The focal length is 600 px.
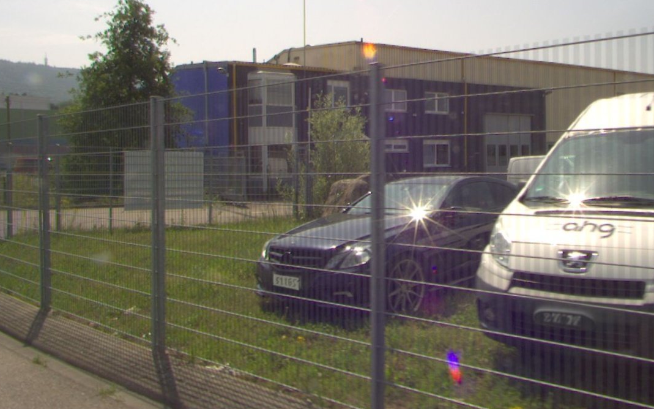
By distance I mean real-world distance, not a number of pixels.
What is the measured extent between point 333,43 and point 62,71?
14.8 meters

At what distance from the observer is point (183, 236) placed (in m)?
13.2

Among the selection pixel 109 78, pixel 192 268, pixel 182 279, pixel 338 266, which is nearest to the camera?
pixel 338 266

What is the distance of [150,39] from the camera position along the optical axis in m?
32.4

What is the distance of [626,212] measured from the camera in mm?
4023

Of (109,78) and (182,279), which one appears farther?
(109,78)

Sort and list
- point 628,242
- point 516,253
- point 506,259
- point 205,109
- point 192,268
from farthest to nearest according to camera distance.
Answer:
point 205,109 → point 192,268 → point 506,259 → point 516,253 → point 628,242

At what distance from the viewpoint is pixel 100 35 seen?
31988 millimetres

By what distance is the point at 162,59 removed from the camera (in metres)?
32.8

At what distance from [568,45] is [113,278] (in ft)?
23.8

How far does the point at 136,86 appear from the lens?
100.0ft

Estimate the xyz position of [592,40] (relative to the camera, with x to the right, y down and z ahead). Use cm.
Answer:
(123, -73, 262)

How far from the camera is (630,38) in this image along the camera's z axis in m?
2.50

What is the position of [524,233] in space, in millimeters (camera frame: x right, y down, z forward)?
(1443, 205, 4250)

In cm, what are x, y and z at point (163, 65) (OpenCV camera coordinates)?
(-834, -696, 3203)

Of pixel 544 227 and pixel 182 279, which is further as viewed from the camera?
pixel 182 279

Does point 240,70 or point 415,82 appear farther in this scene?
point 415,82

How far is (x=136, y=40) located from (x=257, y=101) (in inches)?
291

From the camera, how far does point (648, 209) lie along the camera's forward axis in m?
3.97

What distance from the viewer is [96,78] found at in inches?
1247

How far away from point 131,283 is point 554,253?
5865 millimetres

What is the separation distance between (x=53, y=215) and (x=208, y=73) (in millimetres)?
28252

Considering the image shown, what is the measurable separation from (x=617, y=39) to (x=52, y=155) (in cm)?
612
